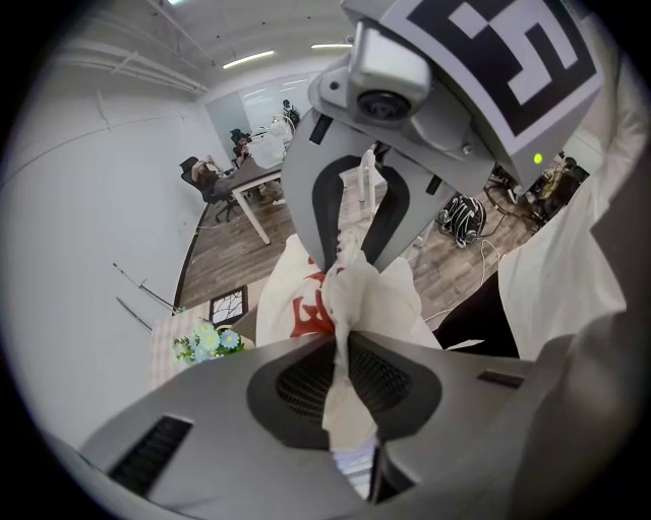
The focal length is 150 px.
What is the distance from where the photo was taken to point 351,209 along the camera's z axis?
1884 millimetres

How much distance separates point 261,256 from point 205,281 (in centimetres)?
76.9

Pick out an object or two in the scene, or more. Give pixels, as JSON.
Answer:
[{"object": "garment", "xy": [392, 301]}]

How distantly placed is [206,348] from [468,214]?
1759 millimetres

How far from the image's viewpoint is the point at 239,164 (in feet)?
6.505

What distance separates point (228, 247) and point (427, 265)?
2.257 metres

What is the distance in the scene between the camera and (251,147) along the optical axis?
107.8 cm

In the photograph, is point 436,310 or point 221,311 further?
point 436,310

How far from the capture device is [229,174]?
1.880 m

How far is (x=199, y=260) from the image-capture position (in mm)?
1680

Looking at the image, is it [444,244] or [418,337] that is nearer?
[418,337]

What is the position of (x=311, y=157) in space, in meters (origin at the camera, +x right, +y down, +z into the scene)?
(-0.022, -0.084, 0.117)

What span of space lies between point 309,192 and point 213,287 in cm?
187.7

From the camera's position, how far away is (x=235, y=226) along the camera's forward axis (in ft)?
6.431

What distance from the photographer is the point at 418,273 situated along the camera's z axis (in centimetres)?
124.2

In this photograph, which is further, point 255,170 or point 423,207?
point 255,170

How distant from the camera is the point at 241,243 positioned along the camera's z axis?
1.732 m

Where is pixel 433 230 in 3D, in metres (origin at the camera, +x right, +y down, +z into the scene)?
(1.029, -0.291, 1.491)
